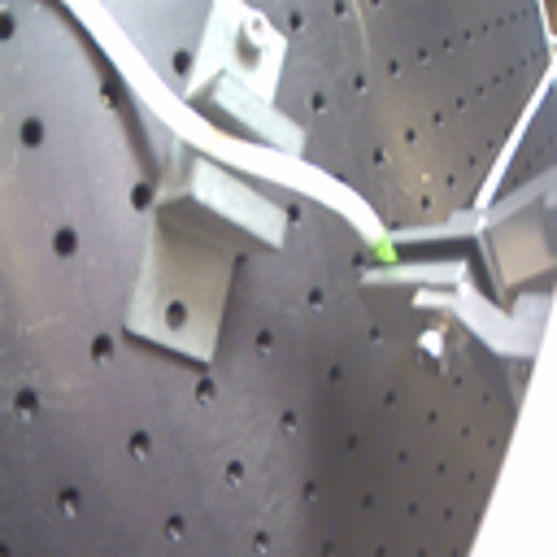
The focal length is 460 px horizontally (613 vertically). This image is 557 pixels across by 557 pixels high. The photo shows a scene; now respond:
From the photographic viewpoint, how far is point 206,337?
13.9cm

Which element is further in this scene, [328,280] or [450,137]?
[450,137]

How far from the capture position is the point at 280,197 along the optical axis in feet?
0.517

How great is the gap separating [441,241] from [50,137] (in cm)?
10.9

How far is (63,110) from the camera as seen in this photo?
0.374ft

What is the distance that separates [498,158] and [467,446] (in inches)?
5.00

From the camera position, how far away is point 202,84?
0.405ft

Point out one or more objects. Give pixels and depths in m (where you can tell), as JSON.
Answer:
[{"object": "cable", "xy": [237, 150]}, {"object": "fixture", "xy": [215, 219], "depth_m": 0.117}]

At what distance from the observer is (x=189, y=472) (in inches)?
5.49

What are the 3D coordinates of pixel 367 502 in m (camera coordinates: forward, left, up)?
(0.193, -0.038, -0.074)

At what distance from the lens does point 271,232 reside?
0.398ft

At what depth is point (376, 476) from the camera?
191 mm

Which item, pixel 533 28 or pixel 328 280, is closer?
pixel 328 280

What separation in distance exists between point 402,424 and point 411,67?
0.410 feet

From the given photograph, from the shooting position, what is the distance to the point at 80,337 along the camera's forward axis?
11.9 cm

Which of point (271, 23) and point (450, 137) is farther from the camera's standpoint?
point (450, 137)

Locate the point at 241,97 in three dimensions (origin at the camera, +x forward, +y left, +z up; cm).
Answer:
(11.6, 1.1, 3.6)

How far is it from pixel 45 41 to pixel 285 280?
0.321 feet
